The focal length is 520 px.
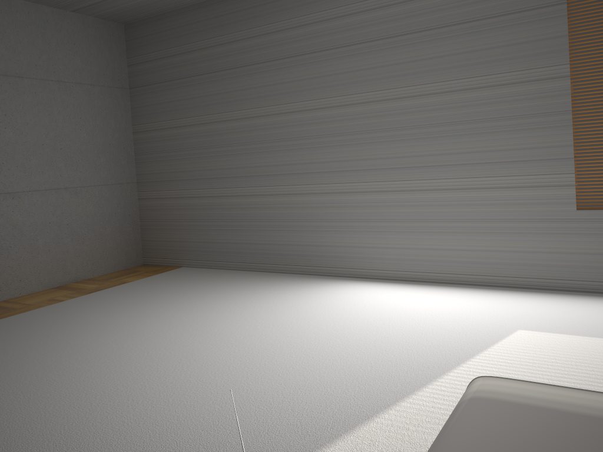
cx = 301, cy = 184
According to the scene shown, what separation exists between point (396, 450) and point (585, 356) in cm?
146

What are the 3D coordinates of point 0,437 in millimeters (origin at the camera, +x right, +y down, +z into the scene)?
(-1413, 1189, 2442)

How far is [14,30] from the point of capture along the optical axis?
18.1ft

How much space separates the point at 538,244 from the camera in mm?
4331

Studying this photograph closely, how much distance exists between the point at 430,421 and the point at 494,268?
2482 mm

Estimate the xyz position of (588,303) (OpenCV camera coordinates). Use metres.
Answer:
(2.14, 0.89, 3.88)

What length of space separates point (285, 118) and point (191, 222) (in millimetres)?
1848

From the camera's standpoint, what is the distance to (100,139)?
6376 mm

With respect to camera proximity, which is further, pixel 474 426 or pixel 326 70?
pixel 326 70

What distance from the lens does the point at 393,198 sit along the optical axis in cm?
497

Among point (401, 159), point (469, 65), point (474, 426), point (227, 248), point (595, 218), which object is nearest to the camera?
point (474, 426)

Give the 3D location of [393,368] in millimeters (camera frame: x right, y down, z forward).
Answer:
(520, 1038, 2939)

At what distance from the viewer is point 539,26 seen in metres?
4.21

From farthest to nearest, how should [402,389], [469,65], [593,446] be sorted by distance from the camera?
[469,65] → [402,389] → [593,446]

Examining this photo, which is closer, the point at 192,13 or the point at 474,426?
the point at 474,426

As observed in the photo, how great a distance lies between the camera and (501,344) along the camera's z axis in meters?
3.18

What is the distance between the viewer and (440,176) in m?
4.72

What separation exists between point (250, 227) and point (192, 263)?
1030 mm

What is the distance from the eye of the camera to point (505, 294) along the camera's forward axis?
168 inches

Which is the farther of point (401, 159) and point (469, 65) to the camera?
point (401, 159)

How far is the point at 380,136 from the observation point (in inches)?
197

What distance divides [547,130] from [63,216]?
16.6 ft

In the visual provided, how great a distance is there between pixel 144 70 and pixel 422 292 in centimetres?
440
